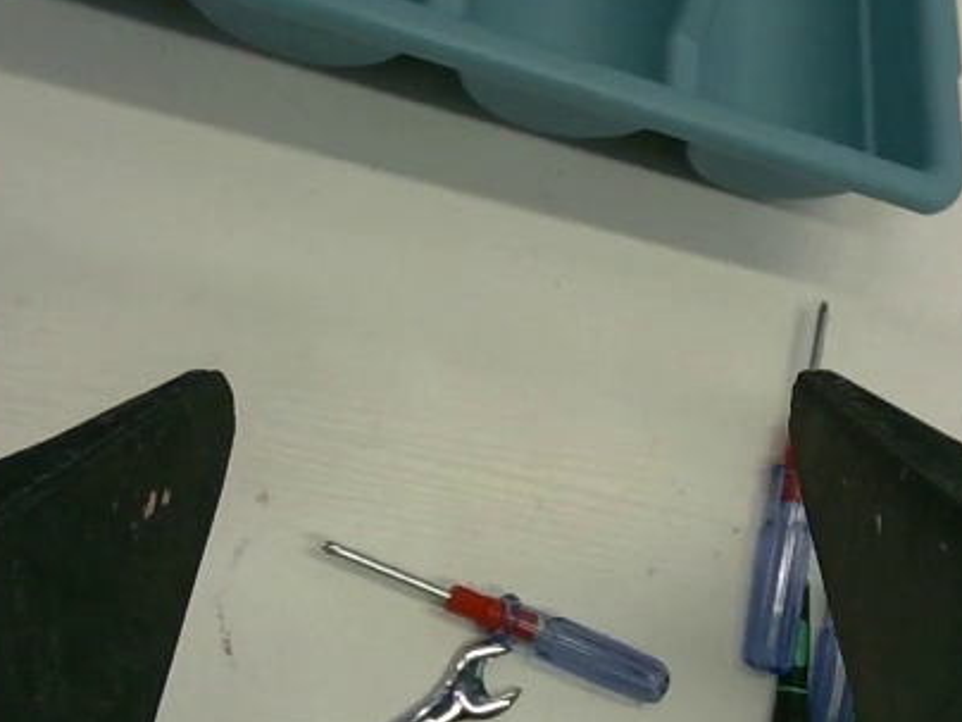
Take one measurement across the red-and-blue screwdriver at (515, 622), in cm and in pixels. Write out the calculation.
Real size ≈ 15.6 cm
Edges: (326, 541), (665, 688)
Apparent size = √((665 - 326)² + (688 - 541)²) = 369 px
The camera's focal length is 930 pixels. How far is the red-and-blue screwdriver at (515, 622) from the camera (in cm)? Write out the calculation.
Depth = focal length · real size / apparent size = 930 · 15.6 / 369 = 39.3 cm
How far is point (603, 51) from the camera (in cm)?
47.8
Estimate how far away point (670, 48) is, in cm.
45.0
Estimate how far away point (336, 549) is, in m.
0.361
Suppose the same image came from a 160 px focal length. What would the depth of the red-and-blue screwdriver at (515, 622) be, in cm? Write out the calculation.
Depth = focal length · real size / apparent size = 160 · 15.6 / 369 = 6.8 cm
